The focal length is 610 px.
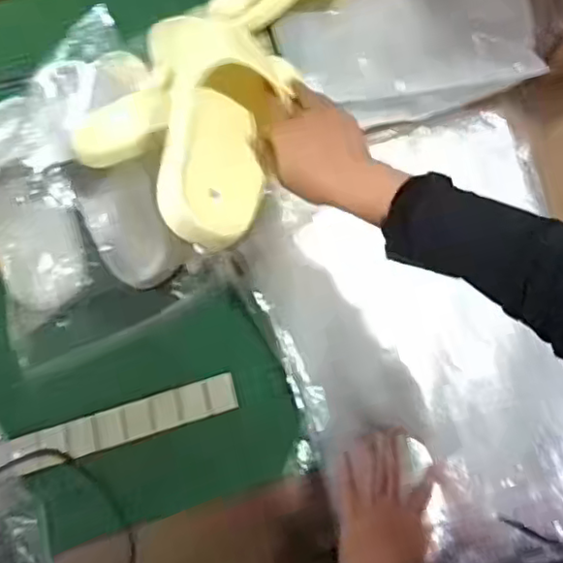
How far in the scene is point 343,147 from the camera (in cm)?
47.0

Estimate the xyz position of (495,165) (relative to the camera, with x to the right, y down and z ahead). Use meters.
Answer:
(0.257, -0.139, 0.699)

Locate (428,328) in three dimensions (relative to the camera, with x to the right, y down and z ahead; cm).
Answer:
(16.7, 5.1, 68.9)

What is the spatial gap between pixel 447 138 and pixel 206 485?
478mm

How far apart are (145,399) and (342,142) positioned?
1.337 ft

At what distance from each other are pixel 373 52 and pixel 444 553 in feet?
1.93

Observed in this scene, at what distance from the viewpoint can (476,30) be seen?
767 mm

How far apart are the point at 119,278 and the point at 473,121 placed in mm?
459

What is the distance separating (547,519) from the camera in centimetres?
61.4

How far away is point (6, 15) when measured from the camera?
0.97 m

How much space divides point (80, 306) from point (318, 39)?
448 mm

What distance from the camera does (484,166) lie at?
2.305 ft

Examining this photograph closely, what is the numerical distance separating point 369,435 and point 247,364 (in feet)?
0.51

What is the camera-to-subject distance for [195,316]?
74.5 cm

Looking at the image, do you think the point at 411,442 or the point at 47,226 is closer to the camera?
the point at 411,442

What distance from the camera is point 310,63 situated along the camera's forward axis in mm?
797

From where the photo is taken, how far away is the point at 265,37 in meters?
0.82

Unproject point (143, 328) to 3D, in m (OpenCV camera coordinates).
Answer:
(-0.154, 0.049, 0.755)

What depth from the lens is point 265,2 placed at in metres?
0.79
